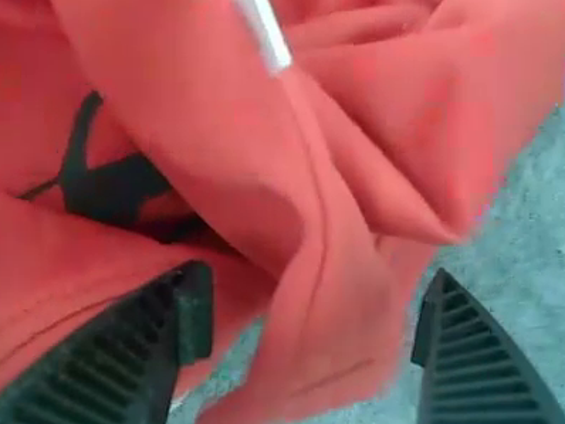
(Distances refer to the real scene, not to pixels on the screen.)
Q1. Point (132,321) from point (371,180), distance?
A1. approximately 4.9 centimeters

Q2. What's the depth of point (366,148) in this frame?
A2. approximately 11.9 centimeters

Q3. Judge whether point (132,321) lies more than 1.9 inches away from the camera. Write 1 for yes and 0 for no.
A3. 1

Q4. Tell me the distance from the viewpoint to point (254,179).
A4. approximately 10.3 centimeters

